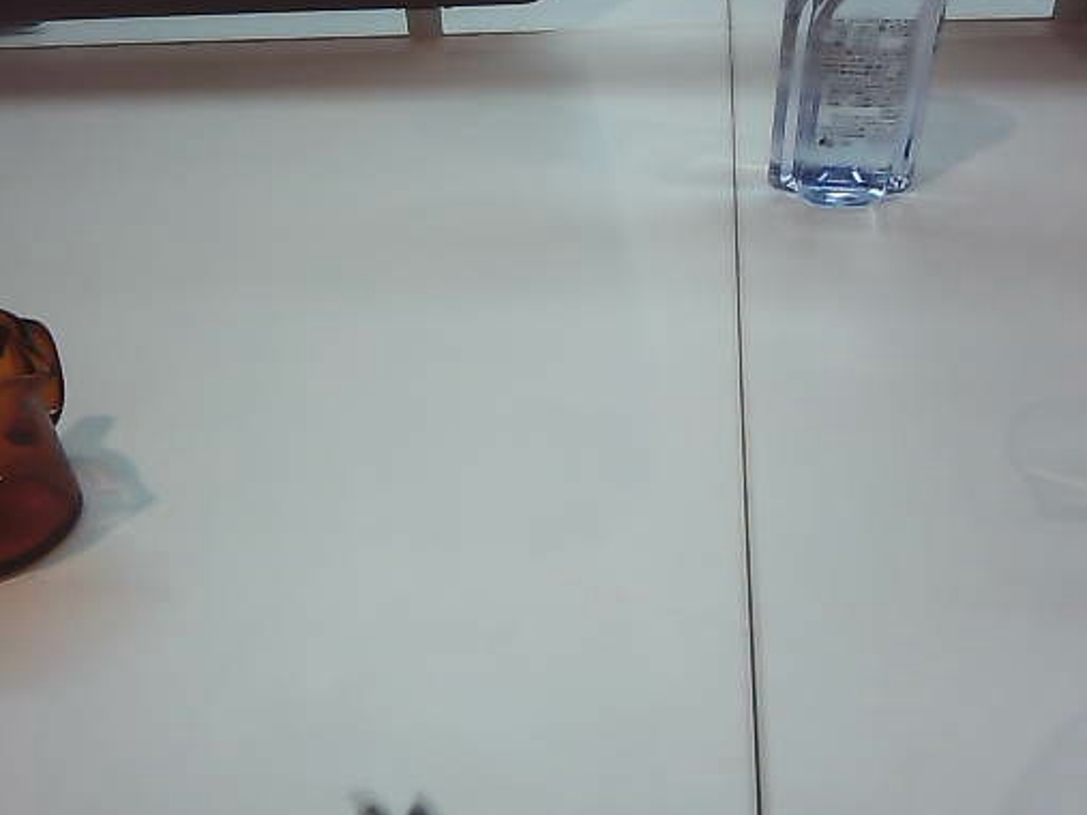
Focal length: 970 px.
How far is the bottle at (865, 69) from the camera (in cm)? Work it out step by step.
Real span ≈ 5.9 cm
Edge pixels: (779, 58), (928, 77)
Span in the image = √((928 − 779)² + (77 − 58)²) = 150 px
Depth = focal length × real span ÷ span in the image = 970 × 5.9 ÷ 150 = 38.2 cm
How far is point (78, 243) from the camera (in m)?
0.457
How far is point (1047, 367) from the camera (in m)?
0.326
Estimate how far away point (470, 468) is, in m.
0.310
